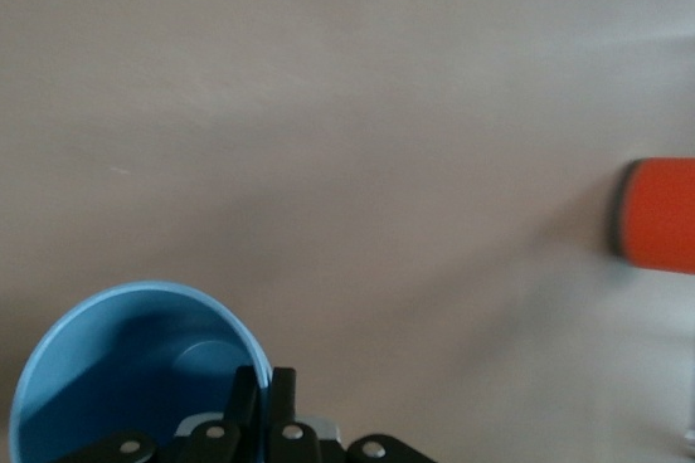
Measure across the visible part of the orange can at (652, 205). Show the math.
True span ≈ 16.6 cm
Edge pixels: (652, 159), (652, 268)
Apparent span = 268 − 159 = 109 px
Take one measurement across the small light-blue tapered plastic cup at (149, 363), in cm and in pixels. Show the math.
True span ≈ 7.1 cm
Edge pixels: (16, 391), (256, 341)
Apparent span = √((256 − 16)² + (391 − 341)²) = 245 px
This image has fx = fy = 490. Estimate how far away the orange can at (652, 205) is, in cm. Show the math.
Distance = focal length × true span / apparent span = 490 × 16.6 / 109 = 74.6 cm
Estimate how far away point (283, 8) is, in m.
0.373
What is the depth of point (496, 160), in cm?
56.1
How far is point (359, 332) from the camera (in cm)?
45.9
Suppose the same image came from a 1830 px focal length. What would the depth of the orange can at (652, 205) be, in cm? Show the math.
Distance = focal length × true span / apparent span = 1830 × 16.6 / 109 = 278.7 cm
